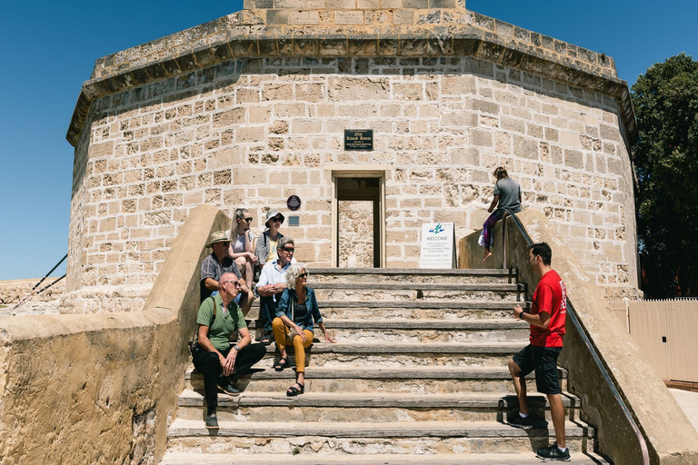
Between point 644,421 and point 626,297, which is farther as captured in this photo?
point 626,297

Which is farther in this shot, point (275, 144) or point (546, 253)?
point (275, 144)

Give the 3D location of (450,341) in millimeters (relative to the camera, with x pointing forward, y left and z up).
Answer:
(5520, -1034, -1108)

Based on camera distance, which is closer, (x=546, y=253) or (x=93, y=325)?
(x=93, y=325)

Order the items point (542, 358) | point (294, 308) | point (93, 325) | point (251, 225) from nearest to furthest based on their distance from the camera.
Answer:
point (93, 325) < point (542, 358) < point (294, 308) < point (251, 225)

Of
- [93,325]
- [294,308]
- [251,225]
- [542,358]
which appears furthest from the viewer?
[251,225]

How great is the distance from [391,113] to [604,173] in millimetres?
4655

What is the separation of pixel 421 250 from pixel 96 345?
675 centimetres

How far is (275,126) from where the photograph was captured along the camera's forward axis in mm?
9578

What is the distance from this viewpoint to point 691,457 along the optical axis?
3.55 metres

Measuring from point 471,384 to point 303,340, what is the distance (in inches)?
60.9

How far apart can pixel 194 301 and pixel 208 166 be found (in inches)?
199

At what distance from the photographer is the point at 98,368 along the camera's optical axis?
10.7 feet

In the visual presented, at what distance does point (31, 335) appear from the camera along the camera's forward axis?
8.50ft

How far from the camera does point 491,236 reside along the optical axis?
7.69 metres

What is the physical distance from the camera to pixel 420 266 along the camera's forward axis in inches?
364

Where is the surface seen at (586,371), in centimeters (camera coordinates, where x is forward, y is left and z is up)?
(456, -200, -117)

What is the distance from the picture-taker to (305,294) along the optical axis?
521cm

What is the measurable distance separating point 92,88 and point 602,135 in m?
10.6

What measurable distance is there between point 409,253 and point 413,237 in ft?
0.98

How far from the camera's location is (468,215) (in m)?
9.48

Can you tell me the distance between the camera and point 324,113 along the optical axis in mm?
9633

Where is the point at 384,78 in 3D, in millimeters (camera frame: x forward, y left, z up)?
(9750, -647, 2776)
